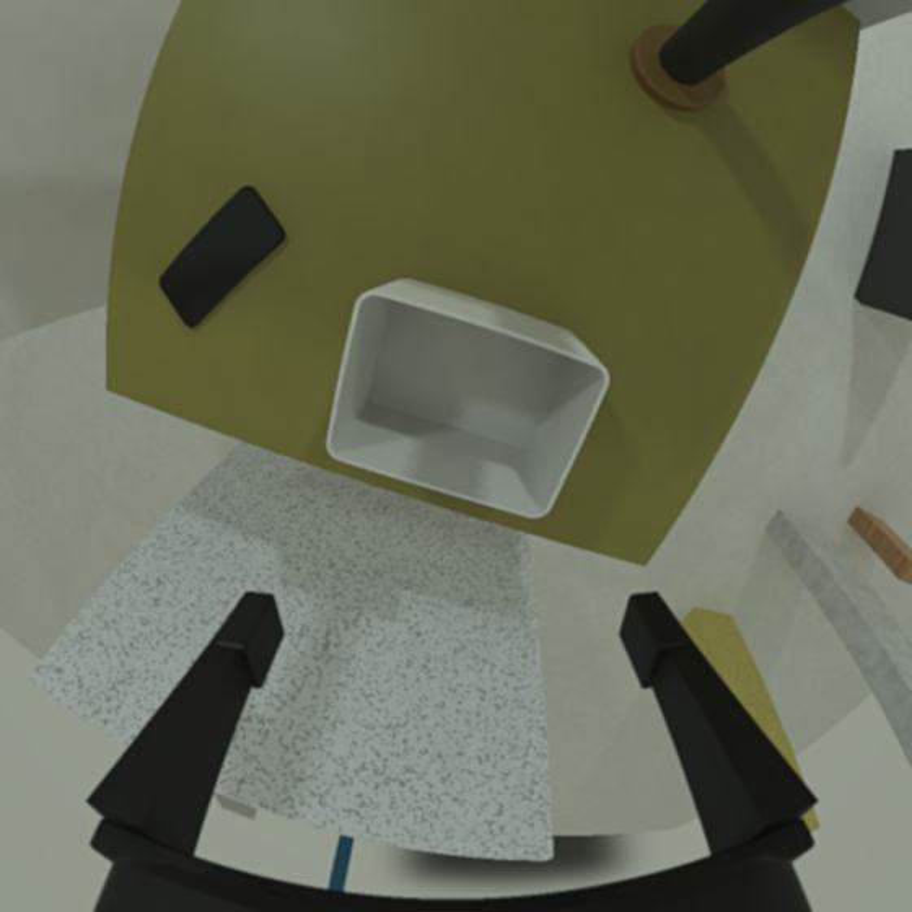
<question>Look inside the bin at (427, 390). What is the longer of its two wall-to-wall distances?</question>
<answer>169 mm</answer>
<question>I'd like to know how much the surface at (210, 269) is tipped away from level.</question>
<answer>0 degrees</answer>
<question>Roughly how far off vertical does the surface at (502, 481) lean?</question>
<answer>0 degrees</answer>
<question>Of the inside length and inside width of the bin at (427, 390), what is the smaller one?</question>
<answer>122 mm</answer>
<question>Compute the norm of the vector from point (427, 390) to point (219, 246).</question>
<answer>255 mm</answer>
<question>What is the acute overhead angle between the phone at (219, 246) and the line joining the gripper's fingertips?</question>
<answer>34 degrees</answer>
